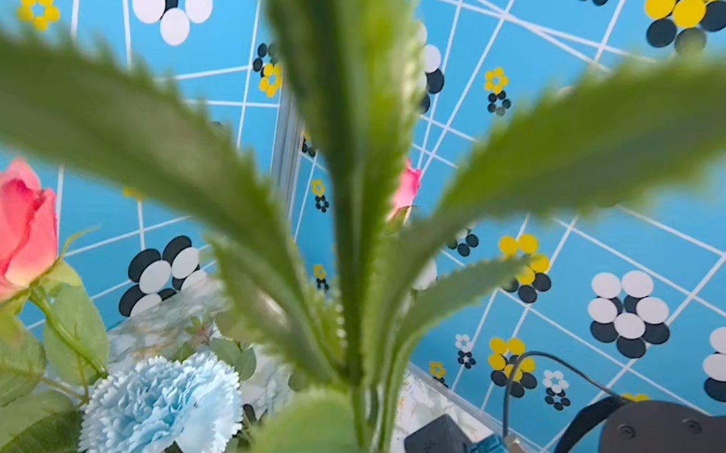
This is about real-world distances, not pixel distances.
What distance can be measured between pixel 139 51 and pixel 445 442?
1.765ft

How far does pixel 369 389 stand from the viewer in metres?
0.098

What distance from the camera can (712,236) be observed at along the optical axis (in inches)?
22.00

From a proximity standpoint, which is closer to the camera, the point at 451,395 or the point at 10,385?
the point at 10,385

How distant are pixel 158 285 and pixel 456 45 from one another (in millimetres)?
577

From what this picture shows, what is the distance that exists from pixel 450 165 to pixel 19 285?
0.584m

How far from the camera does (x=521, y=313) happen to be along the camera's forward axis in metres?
0.719

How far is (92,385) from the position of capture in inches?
9.42

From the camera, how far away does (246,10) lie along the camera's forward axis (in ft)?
2.142

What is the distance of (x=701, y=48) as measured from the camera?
50.6 centimetres

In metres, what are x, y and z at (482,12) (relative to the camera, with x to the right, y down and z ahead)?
(0.155, -0.260, 0.613)

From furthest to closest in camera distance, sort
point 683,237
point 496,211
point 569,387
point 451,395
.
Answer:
point 451,395, point 569,387, point 683,237, point 496,211

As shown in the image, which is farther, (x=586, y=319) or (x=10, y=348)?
(x=586, y=319)

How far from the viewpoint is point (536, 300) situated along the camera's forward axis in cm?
70.0

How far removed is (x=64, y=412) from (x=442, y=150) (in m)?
0.581

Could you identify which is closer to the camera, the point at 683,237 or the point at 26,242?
the point at 26,242

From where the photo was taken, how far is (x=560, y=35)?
0.575 metres

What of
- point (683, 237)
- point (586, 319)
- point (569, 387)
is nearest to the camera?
point (683, 237)

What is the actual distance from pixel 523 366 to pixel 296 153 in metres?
0.515

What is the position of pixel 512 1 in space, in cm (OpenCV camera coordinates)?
(18.6, -26.4, 59.2)

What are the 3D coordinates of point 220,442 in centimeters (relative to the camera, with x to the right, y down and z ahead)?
(-6.9, 9.8, 22.2)

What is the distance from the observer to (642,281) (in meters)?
0.614

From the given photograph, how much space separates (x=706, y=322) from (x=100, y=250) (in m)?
0.795
